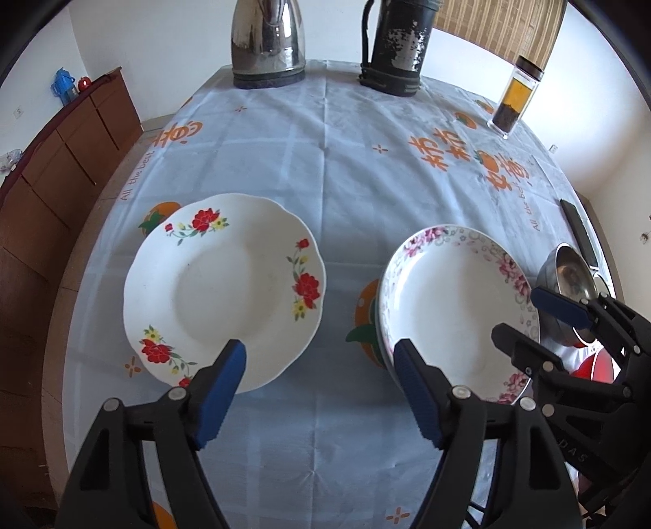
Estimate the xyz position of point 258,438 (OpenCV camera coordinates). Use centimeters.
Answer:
(-4.7, 12.5, 16.2)

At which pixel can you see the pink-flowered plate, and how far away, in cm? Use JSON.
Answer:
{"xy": [455, 318], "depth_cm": 20.5}

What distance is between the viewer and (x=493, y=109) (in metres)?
0.467

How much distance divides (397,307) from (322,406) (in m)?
0.100

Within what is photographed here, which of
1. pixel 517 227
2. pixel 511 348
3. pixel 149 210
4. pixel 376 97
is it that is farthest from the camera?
pixel 376 97

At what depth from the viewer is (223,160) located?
28.2cm

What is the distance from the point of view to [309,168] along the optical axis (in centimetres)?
27.8

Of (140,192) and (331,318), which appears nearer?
(331,318)

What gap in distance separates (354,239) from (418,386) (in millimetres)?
174

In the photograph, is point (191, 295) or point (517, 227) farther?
point (517, 227)

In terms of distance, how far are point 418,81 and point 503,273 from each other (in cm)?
45.2

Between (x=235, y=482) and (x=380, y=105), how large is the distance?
55.7 centimetres

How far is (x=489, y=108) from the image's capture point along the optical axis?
461 mm

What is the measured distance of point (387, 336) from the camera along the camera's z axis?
0.166 m

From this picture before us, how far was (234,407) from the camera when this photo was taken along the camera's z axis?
171 millimetres

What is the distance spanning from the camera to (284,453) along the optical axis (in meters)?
0.158

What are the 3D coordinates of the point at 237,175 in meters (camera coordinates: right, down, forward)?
(-0.097, -0.122, 0.270)

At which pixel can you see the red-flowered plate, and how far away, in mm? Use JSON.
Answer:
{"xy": [223, 285], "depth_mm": 209}

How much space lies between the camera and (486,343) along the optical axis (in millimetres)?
194
